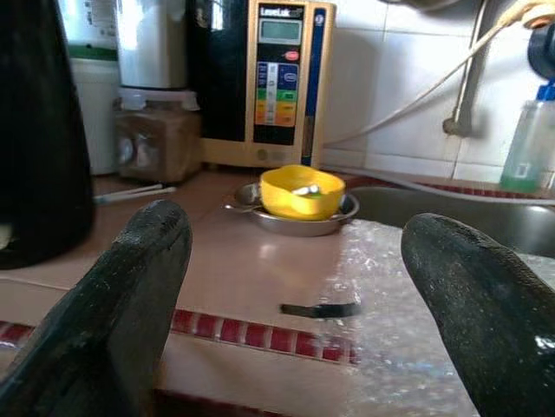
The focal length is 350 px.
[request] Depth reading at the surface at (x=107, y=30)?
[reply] 52.9 cm
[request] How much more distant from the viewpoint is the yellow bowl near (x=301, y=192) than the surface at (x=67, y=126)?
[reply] 7.8 cm
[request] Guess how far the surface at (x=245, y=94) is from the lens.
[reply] 58.8 cm
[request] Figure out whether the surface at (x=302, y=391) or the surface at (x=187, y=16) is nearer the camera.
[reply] The surface at (x=302, y=391)
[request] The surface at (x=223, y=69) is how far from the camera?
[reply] 58.1 cm
